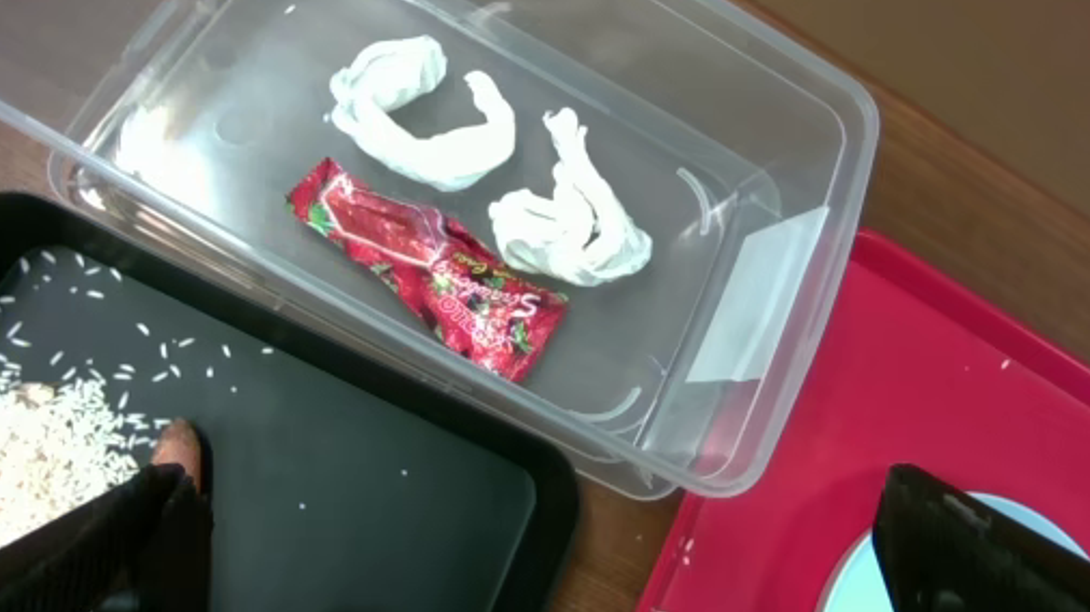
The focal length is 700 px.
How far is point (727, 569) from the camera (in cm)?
32.9
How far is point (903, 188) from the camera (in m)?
0.418
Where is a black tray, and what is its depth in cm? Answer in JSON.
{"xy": [395, 501], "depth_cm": 30.6}
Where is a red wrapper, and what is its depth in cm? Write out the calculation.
Location: (485, 309)
Endpoints: (303, 179), (544, 348)
Size in pixels = √((544 - 303)² + (348 - 179)²) = 294 px
Actual size ≈ 13.6 cm
Depth = focal length × actual size / size in pixels = 700 × 13.6 / 294 = 32.4 cm
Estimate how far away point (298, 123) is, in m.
0.340
